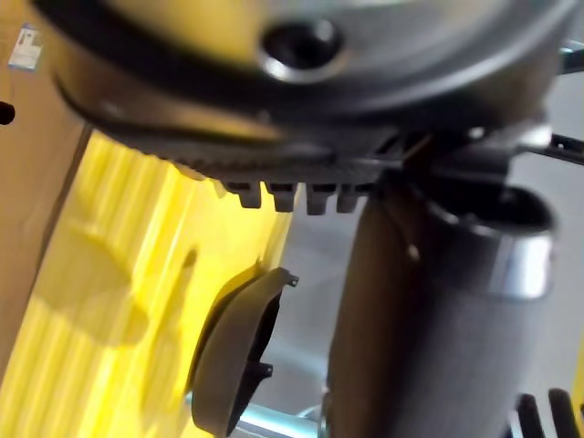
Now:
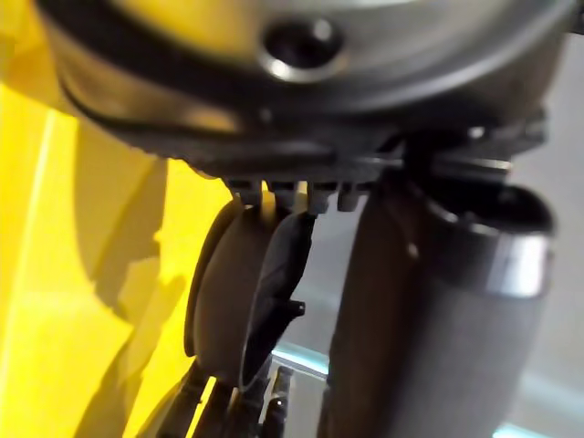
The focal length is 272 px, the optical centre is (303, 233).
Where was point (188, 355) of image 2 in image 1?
[191, 408]
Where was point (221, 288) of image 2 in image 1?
[223, 354]
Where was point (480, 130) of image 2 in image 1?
on the gripper
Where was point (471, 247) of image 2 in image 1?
on the gripper
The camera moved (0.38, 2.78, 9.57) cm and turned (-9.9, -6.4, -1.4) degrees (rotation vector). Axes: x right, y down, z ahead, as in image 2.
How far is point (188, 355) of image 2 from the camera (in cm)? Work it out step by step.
Same point in image 1: (191, 408)
Lens distortion: small
Without the rotation = (191, 408) rotated by (9.9, 6.4, 1.4) degrees = (230, 341)
Parallax in x = 230 - 188 = 42 px
Pixels from centre = 230 - 303 = -73 px
Depth = (focal length * move right - pixels from centre * move ahead) / parallax = (272 * 0.38 - (-73) * 9.57) / 42 = (103.36 - (-698.61)) / 42 = 801.97 / 42 = 19.1 cm
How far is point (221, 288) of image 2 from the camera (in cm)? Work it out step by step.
Same point in image 1: (223, 354)
Lens distortion: small
Without the rotation = (223, 354) rotated by (9.9, 6.4, 1.4) degrees = (257, 297)
Parallax in x = 257 - 221 = 36 px
Pixels from centre = 257 - 303 = -46 px
Depth = (focal length * move right - pixels from centre * move ahead) / parallax = (272 * 0.38 - (-46) * 9.57) / 36 = (103.36 - (-440.22)) / 36 = 543.58 / 36 = 15.1 cm
